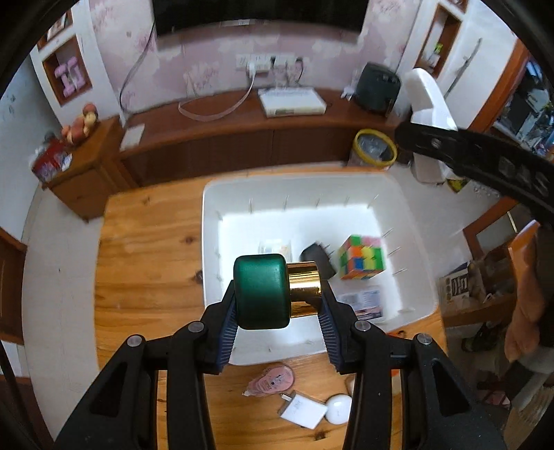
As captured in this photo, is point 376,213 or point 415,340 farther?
point 376,213

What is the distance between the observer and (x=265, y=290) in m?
0.101

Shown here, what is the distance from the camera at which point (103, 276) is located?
28.1cm

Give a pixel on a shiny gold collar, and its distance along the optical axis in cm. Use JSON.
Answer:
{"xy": [304, 287], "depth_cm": 10.5}

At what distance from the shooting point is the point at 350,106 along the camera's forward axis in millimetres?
1039

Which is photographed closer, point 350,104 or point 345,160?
point 350,104

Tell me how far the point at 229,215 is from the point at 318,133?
87.2 cm

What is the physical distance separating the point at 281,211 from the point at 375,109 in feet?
3.578

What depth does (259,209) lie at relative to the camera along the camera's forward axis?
352 mm

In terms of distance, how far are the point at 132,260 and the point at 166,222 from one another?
0.303ft

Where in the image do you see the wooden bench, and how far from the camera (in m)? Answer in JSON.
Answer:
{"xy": [145, 263], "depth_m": 0.303}

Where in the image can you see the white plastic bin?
[211,222]

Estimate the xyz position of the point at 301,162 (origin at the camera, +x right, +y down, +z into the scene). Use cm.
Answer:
(14.1, -41.0, 121.9)

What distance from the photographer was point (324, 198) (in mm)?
352

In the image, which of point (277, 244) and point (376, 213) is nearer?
point (277, 244)

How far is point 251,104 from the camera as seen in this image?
0.956m

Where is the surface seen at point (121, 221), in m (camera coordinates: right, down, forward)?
(-0.302, -0.020, 0.330)

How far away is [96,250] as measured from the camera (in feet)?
2.968

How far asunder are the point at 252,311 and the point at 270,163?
115.1 centimetres

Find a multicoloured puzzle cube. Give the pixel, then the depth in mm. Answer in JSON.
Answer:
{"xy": [361, 257], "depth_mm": 280}

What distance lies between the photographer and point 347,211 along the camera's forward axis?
37.4 cm
